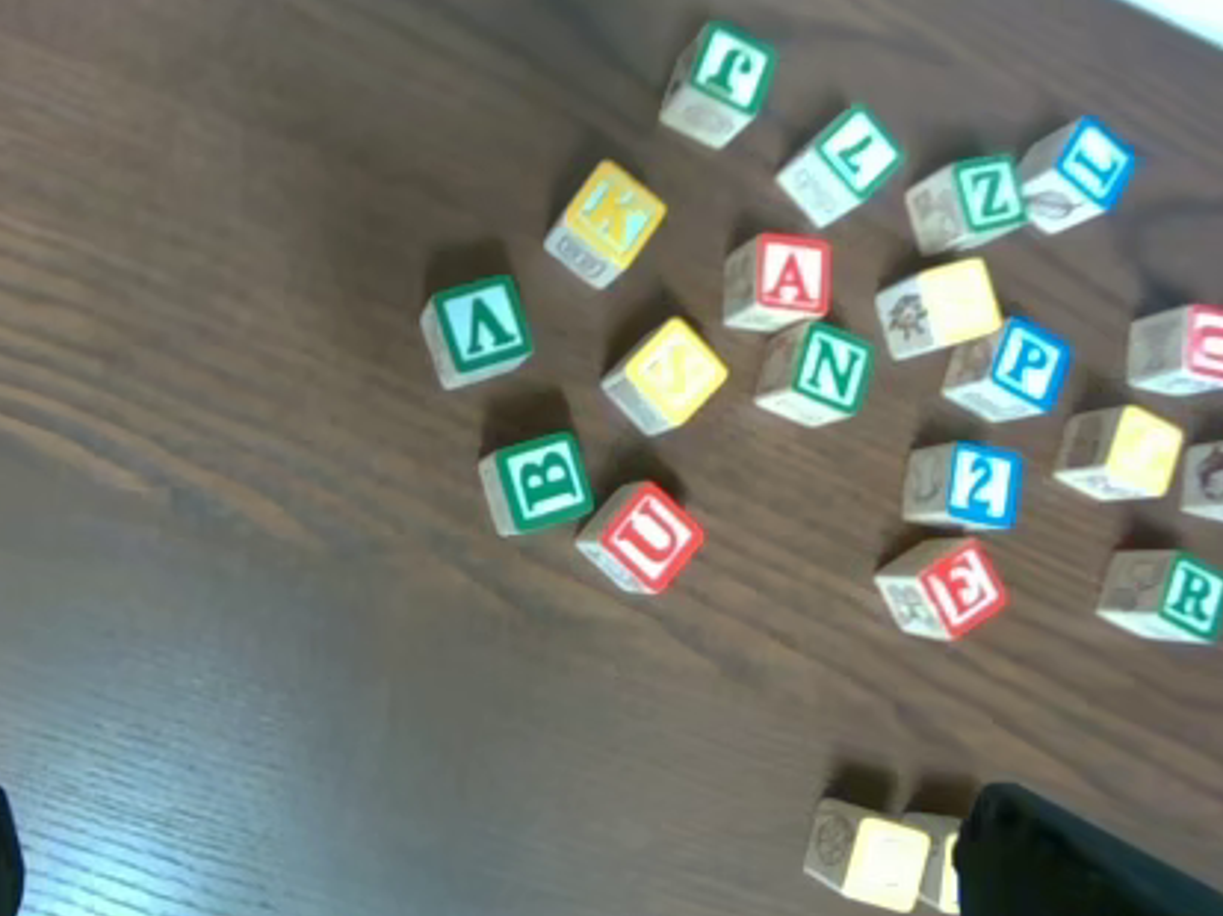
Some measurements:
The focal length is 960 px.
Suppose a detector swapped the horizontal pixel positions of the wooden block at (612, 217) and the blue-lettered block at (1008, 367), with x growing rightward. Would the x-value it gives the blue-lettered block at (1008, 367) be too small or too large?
too small
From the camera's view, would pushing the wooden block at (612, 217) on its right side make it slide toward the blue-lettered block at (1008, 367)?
no
